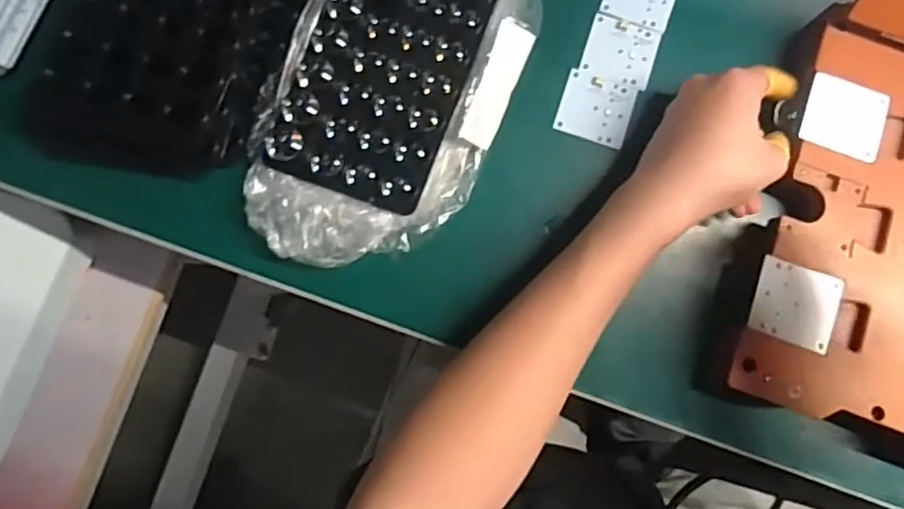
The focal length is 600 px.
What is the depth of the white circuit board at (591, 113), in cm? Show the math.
Opposite edges: (561, 95), (631, 118)
True span ≈ 4.9 cm
Span in pixels = √((631 − 561)² + (118 − 95)²) = 74 px
Distance = focal length × true span ÷ span in pixels = 600 × 4.9 ÷ 74 = 39.7 cm
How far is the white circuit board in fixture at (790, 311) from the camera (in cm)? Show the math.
Opposite edges: (754, 290), (837, 318)
True span ≈ 5.1 cm
Span in pixels = √((837 − 754)² + (318 − 290)²) = 88 px
Distance = focal length × true span ÷ span in pixels = 600 × 5.1 ÷ 88 = 34.8 cm
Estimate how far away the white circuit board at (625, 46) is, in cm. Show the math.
Opposite edges: (585, 42), (654, 64)
True span ≈ 4.9 cm
Span in pixels = √((654 − 585)² + (64 − 42)²) = 72 px
Distance = focal length × true span ÷ span in pixels = 600 × 4.9 ÷ 72 = 40.8 cm
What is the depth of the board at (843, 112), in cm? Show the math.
Opposite edges: (804, 106), (884, 132)
True span ≈ 5.2 cm
Span in pixels = √((884 − 804)² + (132 − 106)²) = 84 px
Distance = focal length × true span ÷ span in pixels = 600 × 5.2 ÷ 84 = 37.1 cm
